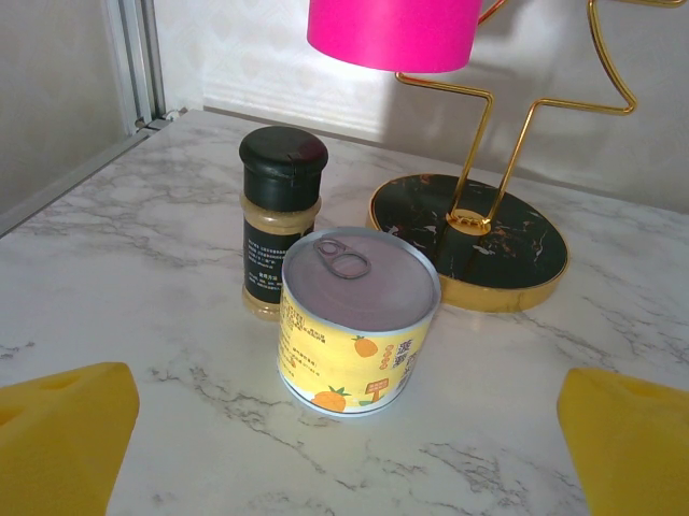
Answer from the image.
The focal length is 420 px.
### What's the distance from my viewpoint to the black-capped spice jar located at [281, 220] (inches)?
7.9 inches

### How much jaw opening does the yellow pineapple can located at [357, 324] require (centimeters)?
6.8 centimeters

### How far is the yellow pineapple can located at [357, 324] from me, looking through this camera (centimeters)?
17.5 centimeters

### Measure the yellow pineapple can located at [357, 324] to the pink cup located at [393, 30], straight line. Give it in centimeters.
12.7 centimeters

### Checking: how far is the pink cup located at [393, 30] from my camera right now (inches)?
7.1 inches

